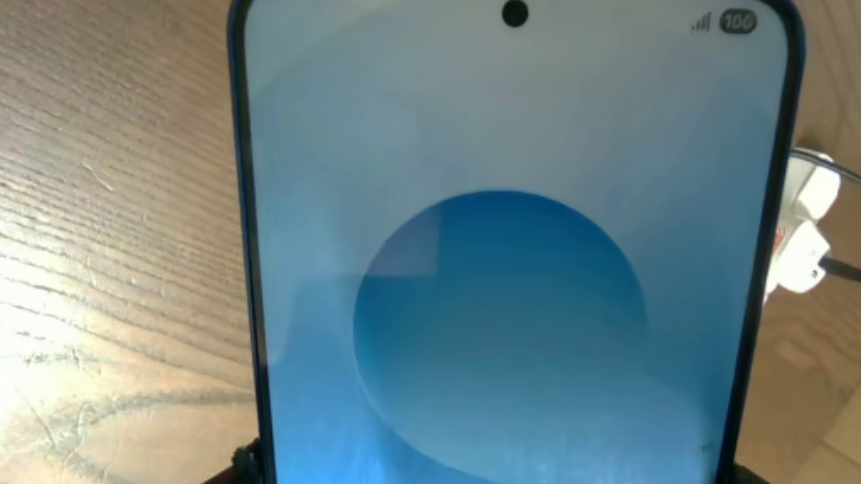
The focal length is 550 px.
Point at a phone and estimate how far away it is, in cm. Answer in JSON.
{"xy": [513, 155], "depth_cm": 7.2}
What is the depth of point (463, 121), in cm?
7.1
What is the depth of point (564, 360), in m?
0.080
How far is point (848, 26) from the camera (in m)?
0.427
